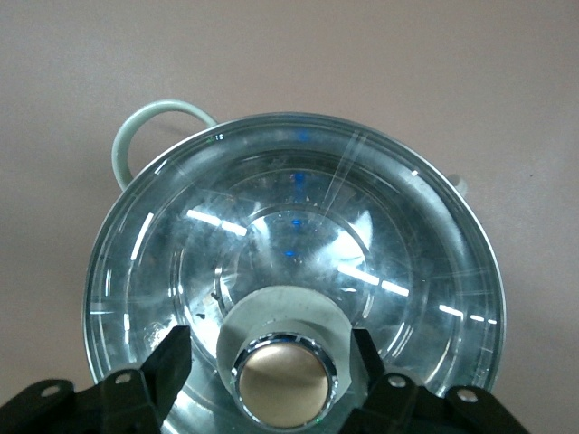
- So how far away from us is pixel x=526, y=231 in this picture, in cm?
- 32.4 cm
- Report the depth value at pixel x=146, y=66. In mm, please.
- 322 mm
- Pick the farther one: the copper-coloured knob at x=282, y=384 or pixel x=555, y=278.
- pixel x=555, y=278
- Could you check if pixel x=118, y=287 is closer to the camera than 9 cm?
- nope
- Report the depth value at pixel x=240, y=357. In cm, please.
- 14.2 cm
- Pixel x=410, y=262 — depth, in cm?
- 25.2 cm
